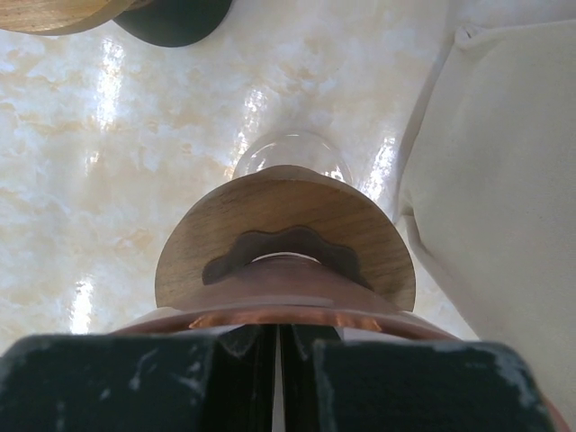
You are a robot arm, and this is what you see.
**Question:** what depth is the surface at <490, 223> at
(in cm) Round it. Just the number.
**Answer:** 18

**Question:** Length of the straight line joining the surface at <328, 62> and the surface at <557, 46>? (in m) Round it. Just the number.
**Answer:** 0.13

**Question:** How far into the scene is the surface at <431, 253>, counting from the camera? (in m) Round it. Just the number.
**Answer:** 0.23

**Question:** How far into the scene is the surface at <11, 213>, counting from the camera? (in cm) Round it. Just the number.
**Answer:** 29

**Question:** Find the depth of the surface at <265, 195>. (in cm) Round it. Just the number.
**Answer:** 12

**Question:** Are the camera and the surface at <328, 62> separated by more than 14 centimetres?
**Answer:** yes

